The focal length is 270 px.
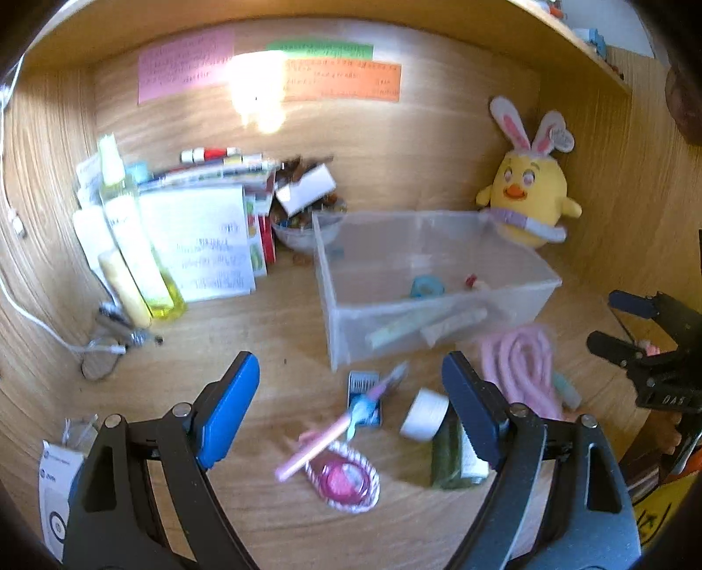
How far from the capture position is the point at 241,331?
0.267m

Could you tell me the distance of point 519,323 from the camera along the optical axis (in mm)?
273

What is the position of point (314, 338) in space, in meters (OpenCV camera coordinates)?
(-0.037, 0.055, 0.266)

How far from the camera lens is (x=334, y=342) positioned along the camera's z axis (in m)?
0.208

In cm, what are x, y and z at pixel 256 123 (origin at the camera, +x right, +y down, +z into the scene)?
(-13.3, -22.4, 31.2)

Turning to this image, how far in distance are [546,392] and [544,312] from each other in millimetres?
179

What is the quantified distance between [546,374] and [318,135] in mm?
402

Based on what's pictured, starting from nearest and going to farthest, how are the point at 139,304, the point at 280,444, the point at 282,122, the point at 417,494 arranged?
the point at 417,494, the point at 280,444, the point at 139,304, the point at 282,122

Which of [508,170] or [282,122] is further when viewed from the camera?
[508,170]

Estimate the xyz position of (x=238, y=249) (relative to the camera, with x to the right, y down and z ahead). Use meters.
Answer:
(-0.119, -0.036, 0.266)

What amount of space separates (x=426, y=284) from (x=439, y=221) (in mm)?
97

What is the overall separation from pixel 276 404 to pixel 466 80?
0.528 metres

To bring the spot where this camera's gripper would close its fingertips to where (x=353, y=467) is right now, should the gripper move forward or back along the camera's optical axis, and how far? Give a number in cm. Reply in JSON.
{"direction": "forward", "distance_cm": 2.9}

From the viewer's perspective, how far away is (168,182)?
0.235 meters

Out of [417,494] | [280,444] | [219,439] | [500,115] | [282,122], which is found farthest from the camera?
[500,115]

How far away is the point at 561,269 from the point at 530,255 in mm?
193

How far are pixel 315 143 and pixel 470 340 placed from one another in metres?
0.335

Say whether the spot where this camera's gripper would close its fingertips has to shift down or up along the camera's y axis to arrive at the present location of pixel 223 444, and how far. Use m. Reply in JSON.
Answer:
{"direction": "down", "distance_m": 0.017}

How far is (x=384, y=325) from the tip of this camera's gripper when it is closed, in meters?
0.085

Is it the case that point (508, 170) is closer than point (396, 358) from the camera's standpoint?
No

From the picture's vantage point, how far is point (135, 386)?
195mm

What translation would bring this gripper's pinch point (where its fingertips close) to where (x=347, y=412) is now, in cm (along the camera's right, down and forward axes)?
(-0.2, 6.2, 5.6)

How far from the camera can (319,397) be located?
21.6 centimetres

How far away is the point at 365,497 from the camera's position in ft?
0.469

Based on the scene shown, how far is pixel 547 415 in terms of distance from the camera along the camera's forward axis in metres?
0.154

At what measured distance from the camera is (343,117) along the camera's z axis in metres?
0.340
